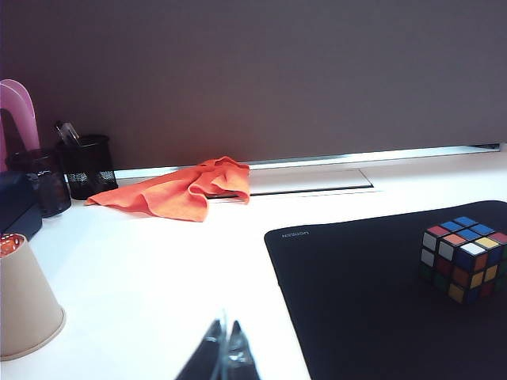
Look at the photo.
Is the cube at 463,252 leftwards compared to the claw?
A) No
B) Yes
A
remaining gripper advance to the cube at 463,252?
A) 197 mm
B) 394 mm
C) 99 mm
D) 789 mm
A
